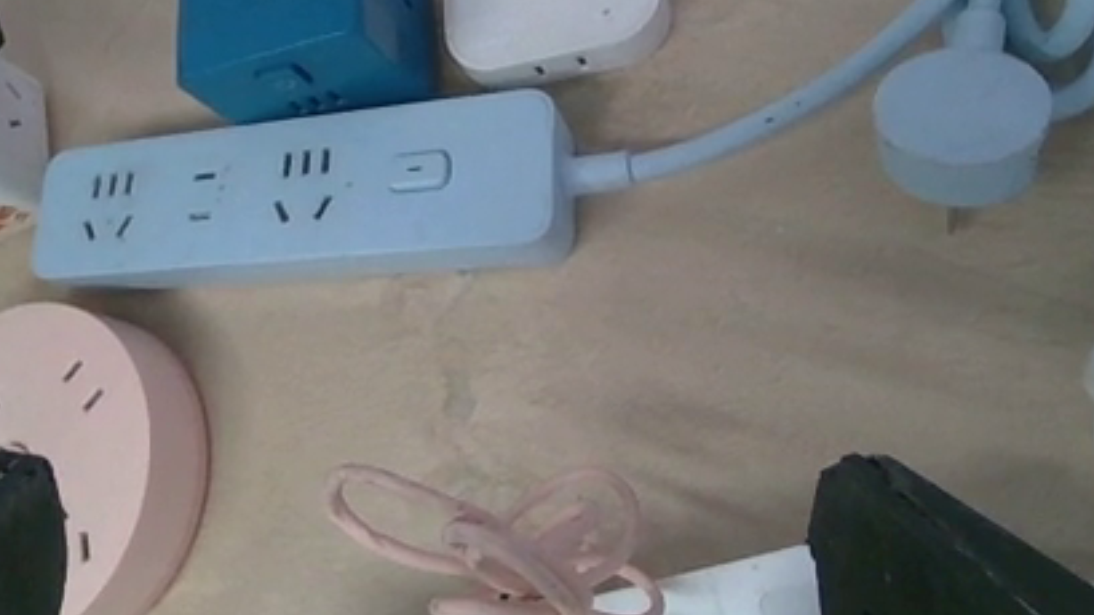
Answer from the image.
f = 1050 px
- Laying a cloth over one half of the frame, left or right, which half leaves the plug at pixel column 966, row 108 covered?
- right
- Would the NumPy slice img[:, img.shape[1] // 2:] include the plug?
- yes
